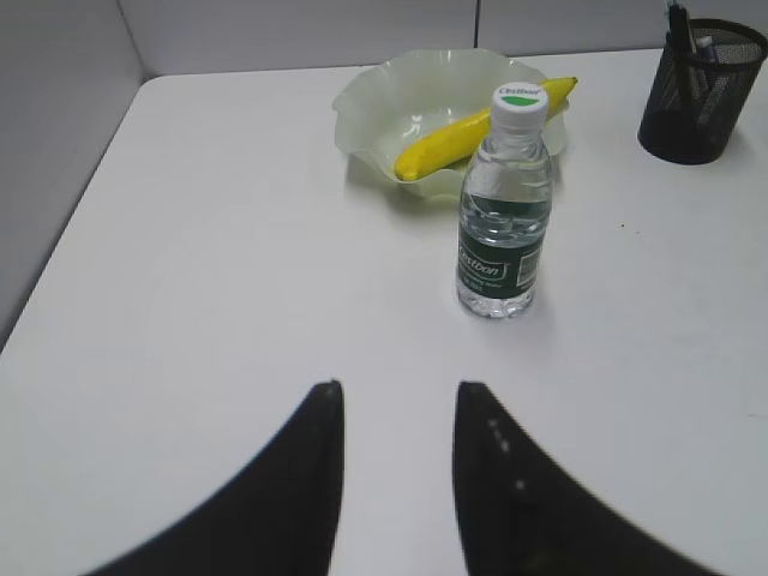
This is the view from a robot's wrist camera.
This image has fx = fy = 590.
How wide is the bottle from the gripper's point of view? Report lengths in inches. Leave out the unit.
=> 2.1
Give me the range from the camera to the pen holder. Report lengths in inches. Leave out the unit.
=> 19.8
